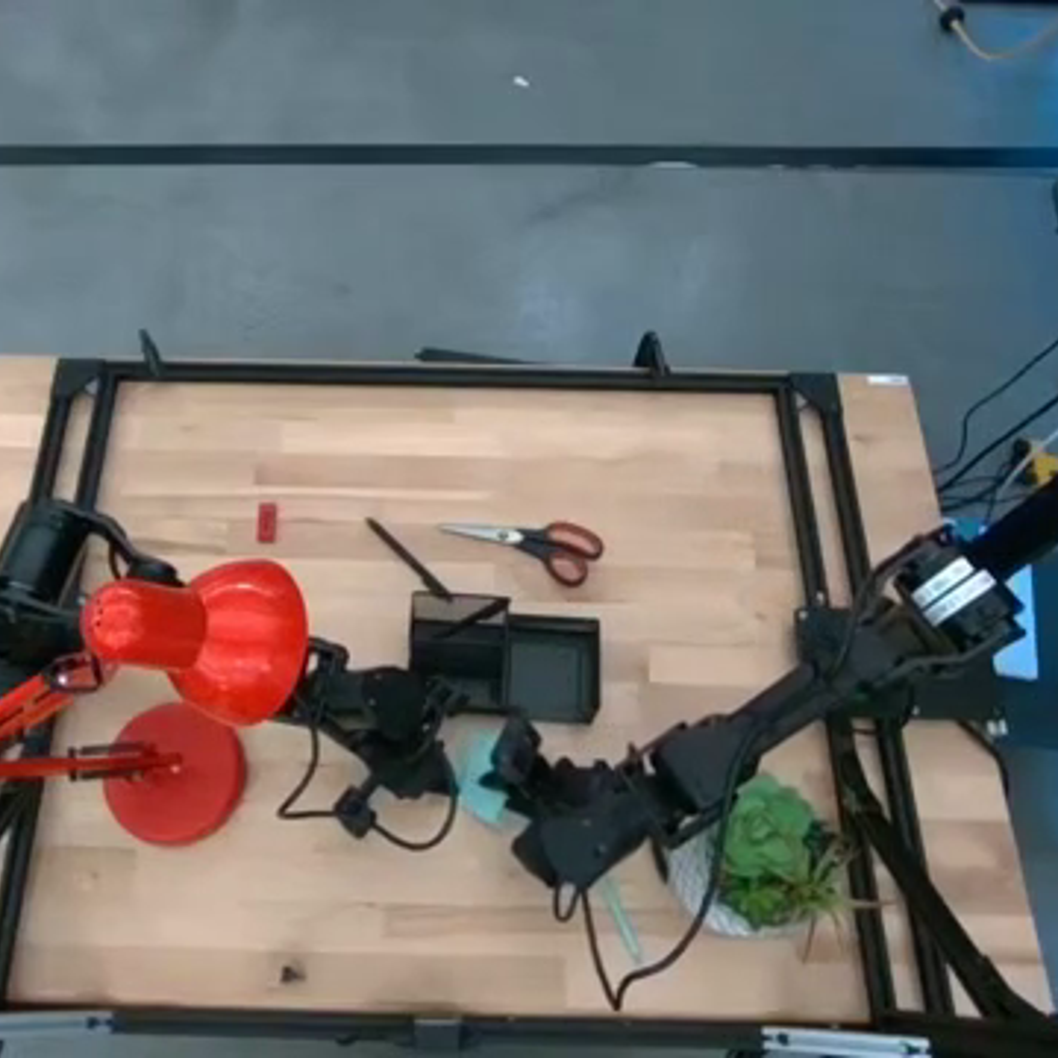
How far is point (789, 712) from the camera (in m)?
0.715
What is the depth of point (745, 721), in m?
0.742
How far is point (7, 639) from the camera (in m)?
0.898
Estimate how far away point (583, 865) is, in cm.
76.8
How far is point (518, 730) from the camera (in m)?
0.867
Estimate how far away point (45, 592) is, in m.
0.694
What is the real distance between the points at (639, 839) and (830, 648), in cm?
23.1
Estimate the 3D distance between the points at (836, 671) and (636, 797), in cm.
20.2
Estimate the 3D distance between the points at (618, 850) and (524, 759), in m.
0.131
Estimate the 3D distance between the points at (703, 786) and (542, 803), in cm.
16.4
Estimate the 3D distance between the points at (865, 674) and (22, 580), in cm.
61.4
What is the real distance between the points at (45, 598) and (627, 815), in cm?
49.3
